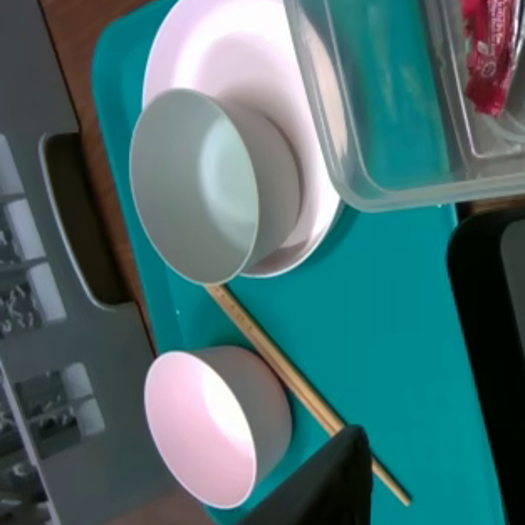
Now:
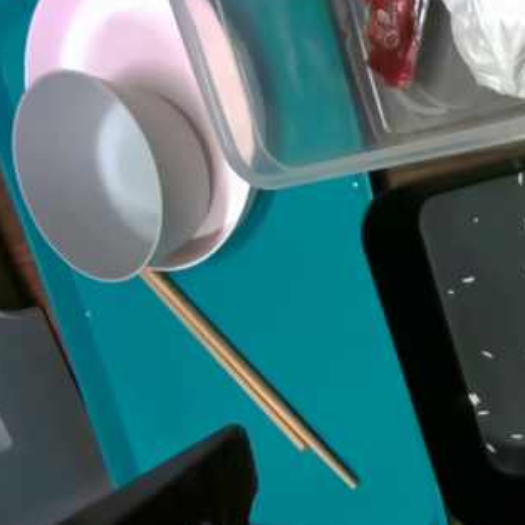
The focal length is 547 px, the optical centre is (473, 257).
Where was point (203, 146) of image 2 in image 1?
[297, 163]
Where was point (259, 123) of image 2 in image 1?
[358, 145]
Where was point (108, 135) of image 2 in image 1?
[210, 148]
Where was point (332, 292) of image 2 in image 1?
[409, 308]
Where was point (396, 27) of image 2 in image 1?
[494, 58]
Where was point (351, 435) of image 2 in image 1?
[417, 449]
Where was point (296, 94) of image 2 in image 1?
[392, 119]
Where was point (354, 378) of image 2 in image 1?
[425, 393]
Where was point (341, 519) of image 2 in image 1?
out of view
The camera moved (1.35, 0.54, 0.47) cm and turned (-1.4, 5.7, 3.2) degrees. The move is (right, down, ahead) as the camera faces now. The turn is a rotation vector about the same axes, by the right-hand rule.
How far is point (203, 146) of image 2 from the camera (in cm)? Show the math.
Match in image 1: (297, 163)
Lens distortion: small
Without the rotation = (297, 163) rotated by (1.4, -5.7, -3.2) degrees = (228, 157)
Disparity in x = 228 - 203 = 25 px
Pixels from centre = 228 - 473 = -245 px
Depth = (focal length · move right - pixels from centre · move ahead) / disparity = (547 · 1.35 - (-245) · 0.47) / 25 = (738.45 - (-115.15)) / 25 = 853.6 / 25 = 34.1 cm
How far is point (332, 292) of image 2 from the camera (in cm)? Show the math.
Match in image 1: (409, 308)
Lens distortion: small
Without the rotation = (409, 308) rotated by (1.4, -5.7, -3.2) degrees = (356, 300)
Disparity in x = 356 - 332 = 24 px
Pixels from centre = 356 - 473 = -117 px
Depth = (focal length · move right - pixels from centre · move ahead) / disparity = (547 · 1.35 - (-117) · 0.47) / 24 = (738.45 - (-54.99)) / 24 = 793.44 / 24 = 33.1 cm
